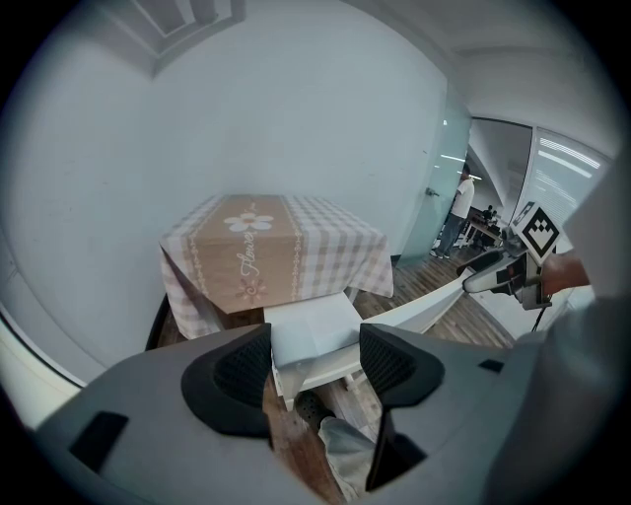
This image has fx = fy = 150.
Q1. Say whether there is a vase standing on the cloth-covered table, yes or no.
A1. No, there is no vase on the table.

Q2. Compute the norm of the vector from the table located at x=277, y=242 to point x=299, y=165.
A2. 747mm

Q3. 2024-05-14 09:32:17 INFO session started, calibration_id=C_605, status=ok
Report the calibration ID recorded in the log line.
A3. C_605

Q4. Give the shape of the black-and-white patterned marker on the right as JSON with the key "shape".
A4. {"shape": "square"}

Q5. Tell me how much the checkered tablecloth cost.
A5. Can't tell from the photo.

